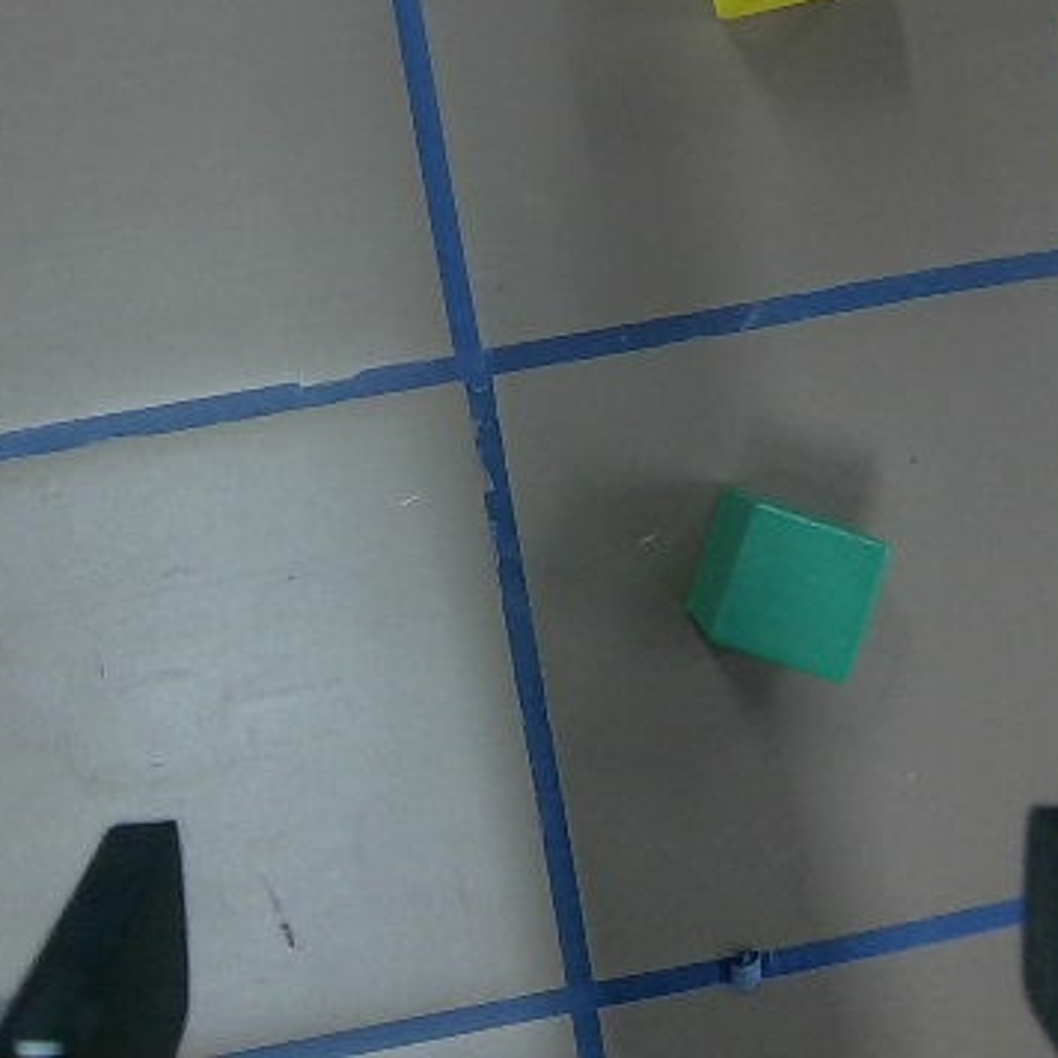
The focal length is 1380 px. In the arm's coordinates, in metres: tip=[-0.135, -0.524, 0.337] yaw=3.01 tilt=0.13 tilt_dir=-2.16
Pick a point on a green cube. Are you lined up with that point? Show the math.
Green cube: at (786, 589)
Going straight down, the gripper lands at: (477, 513)
Error right in the picture ≈ 0.099 m
Error up in the picture ≈ -0.022 m
Picture right, in the arm's axes = (cos(yaw), sin(yaw)) = (cos(3.01), sin(3.01)) = (-0.991, 0.131)
Picture up, in the arm's axes = (-sin(yaw), cos(yaw)) = (-0.131, -0.991)
Move = error right × picture right + error up × picture up = 0.099 × (-0.991, 0.131) + (-0.022) × (-0.131, -0.991) = (-0.095, 0.035) m
New position = tip + move = (-0.135, -0.524) + (-0.095, 0.035) = (-0.230, -0.489) m
Distance to move = √((-0.095)² + 0.035²) = 0.101 m
Lined up (within 0.02 m)? 0.101 ≥ 0.02, so no
